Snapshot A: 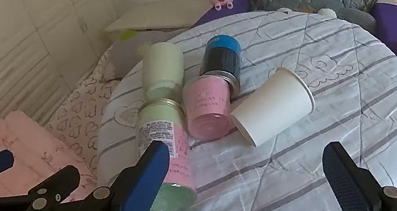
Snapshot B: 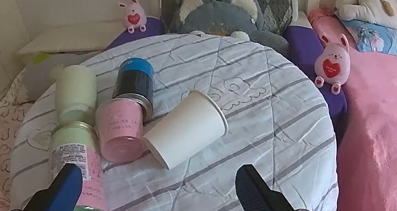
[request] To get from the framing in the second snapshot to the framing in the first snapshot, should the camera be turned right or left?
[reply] left
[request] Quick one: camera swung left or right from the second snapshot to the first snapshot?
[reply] left
